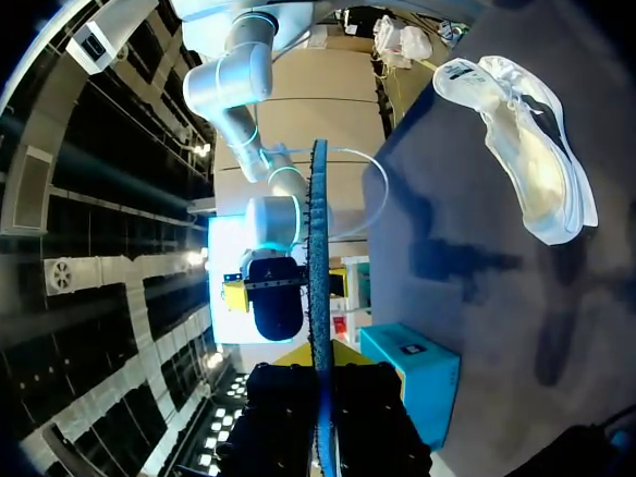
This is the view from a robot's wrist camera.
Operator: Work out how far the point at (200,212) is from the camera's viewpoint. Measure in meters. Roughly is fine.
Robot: 5.6
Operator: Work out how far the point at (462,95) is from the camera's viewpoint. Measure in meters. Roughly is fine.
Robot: 0.2
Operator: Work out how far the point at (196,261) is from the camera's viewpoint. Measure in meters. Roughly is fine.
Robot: 5.8
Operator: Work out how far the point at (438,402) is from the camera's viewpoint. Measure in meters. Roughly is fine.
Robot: 0.4
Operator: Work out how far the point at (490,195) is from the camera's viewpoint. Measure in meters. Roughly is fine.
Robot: 0.3
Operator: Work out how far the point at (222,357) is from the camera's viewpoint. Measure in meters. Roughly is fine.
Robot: 6.5
